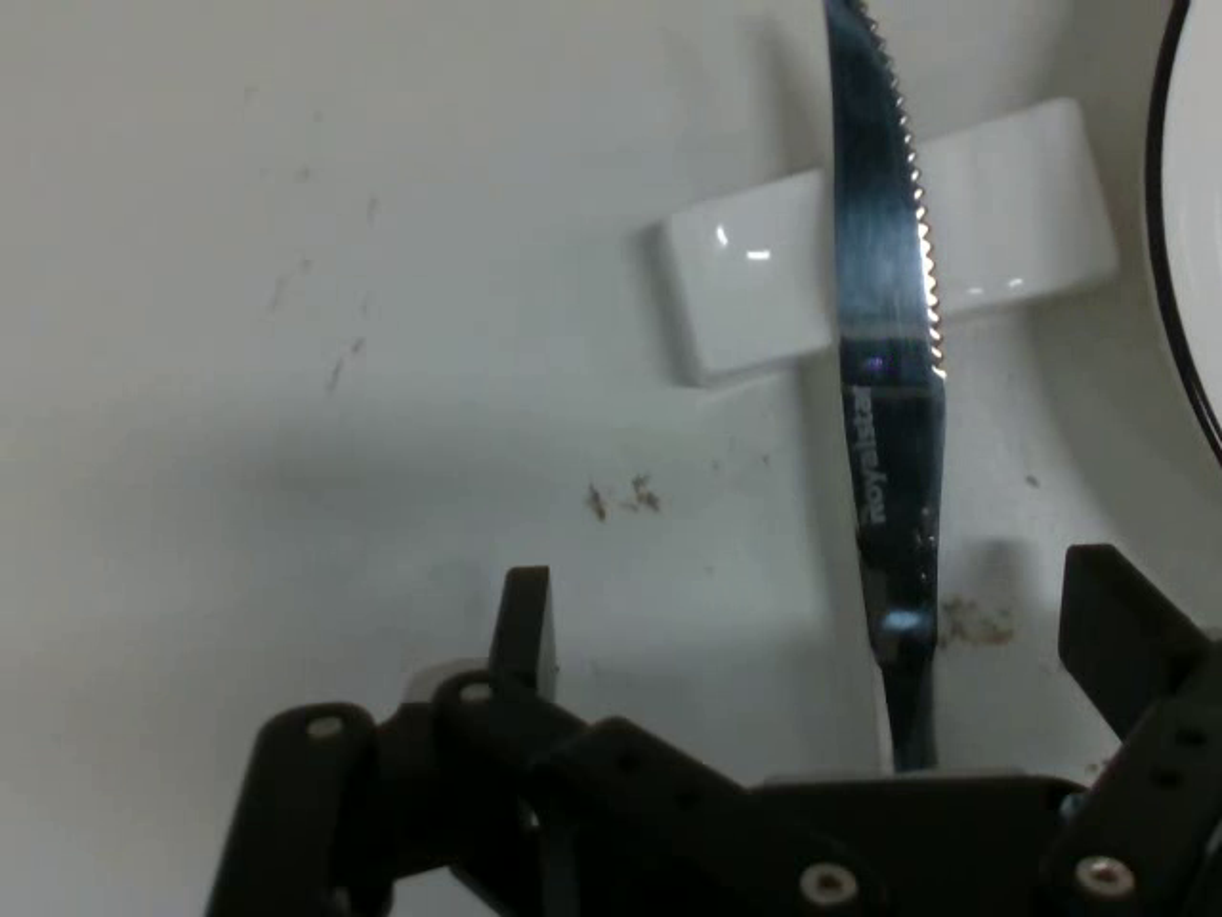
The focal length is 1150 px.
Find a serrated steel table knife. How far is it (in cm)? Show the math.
Position in the image: (883, 383)
Edges: (840, 387), (943, 381)
Size in pixels = √((943 − 840)² + (387 − 381)²) = 103 px
Physical size ≈ 1.7 cm
Depth = focal length × physical size ÷ size in pixels = 1150 × 1.7 ÷ 103 = 19.0 cm
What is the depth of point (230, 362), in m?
0.226
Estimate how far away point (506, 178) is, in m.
0.221
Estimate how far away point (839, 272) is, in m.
0.198
